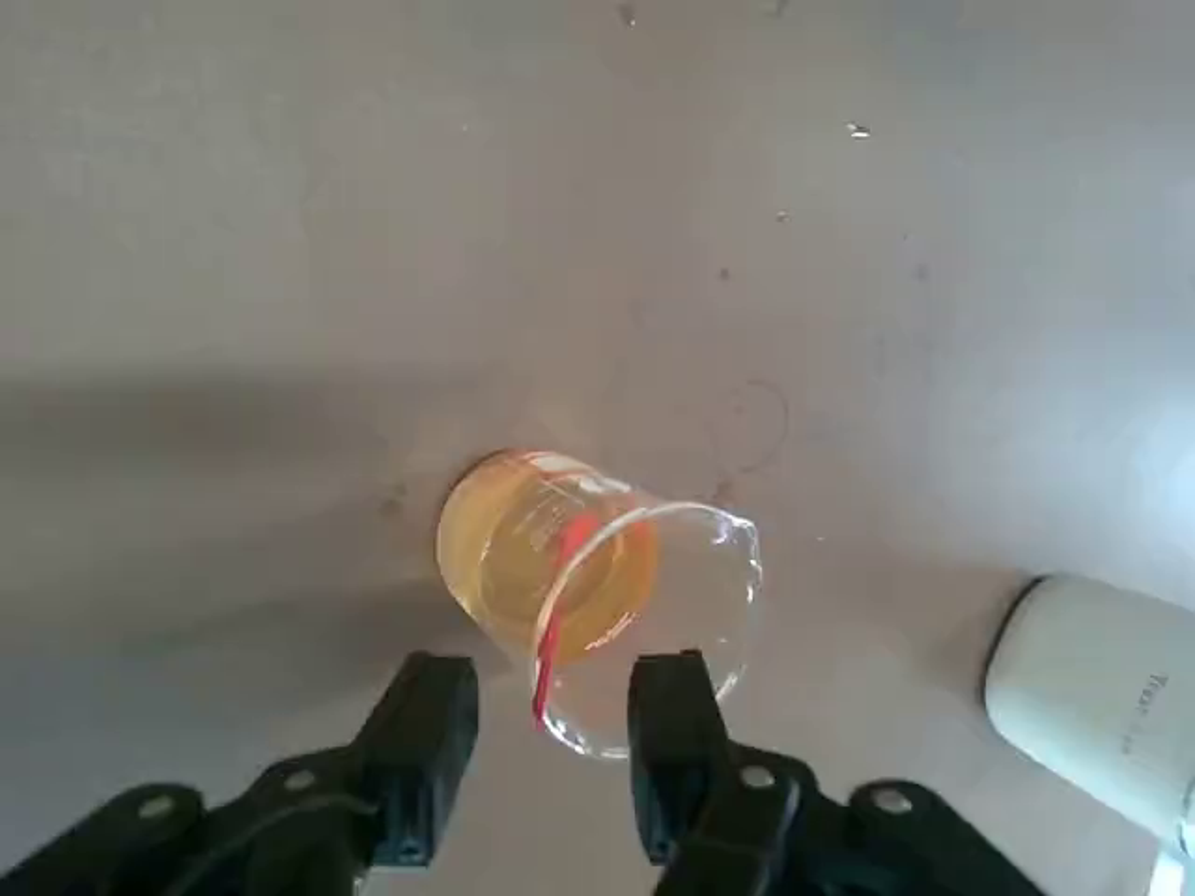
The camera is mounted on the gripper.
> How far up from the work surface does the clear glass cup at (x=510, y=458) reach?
around 9.6 cm
